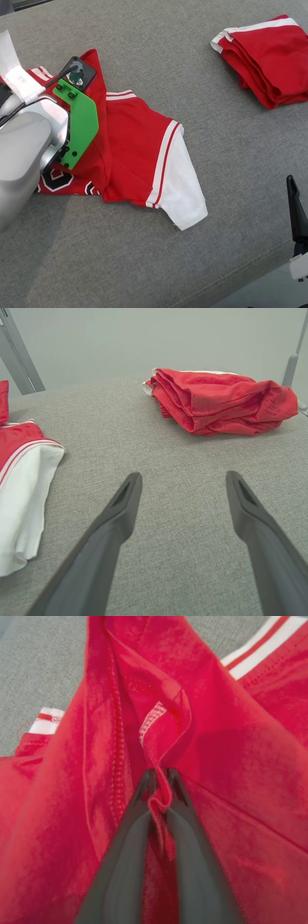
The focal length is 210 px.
Between the surface at x=38, y=417 and the surface at x=106, y=532, the object deeper in the scene is the surface at x=38, y=417.
The distance from the camera to the surface at x=283, y=457 minus the distance to the surface at x=211, y=567 comes out to 7 cm.
The camera is separated from the surface at x=8, y=521 by 17 cm.
